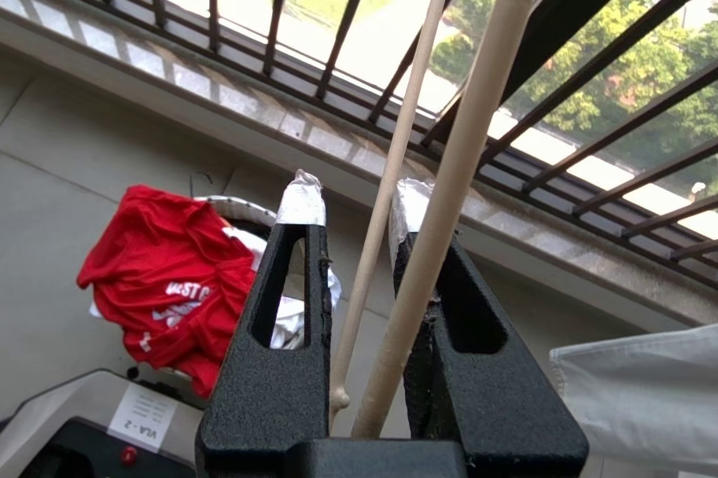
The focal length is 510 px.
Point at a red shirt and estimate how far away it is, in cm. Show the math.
Location: (166, 284)
Edges: (132, 354), (213, 208)
Apparent size = sqrt((213 - 132)^2 + (354 - 208)^2) = 167 px
True size ≈ 30.9 cm
Depth = focal length * true size / apparent size = 510 * 30.9 / 167 = 94.4 cm
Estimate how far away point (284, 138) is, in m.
1.197
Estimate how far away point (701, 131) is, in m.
0.866
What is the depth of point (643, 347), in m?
0.711
